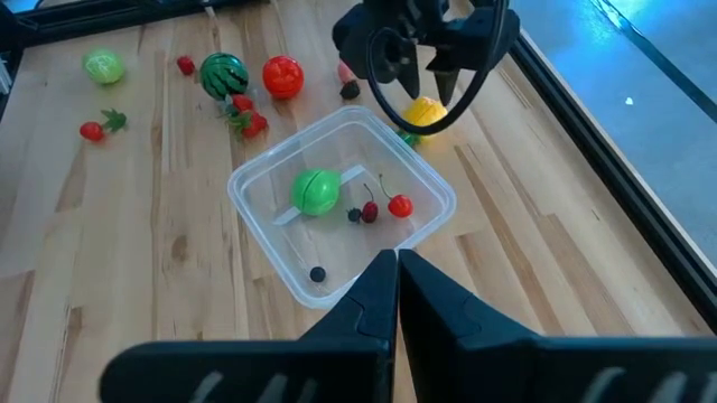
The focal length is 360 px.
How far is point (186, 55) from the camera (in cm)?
56.0
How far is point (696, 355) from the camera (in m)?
0.034
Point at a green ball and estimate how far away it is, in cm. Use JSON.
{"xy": [103, 65], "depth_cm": 50.9}
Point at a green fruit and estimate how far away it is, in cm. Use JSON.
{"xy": [317, 184], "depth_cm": 37.5}
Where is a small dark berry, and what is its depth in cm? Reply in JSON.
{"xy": [317, 274], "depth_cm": 36.4}
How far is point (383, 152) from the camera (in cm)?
44.5
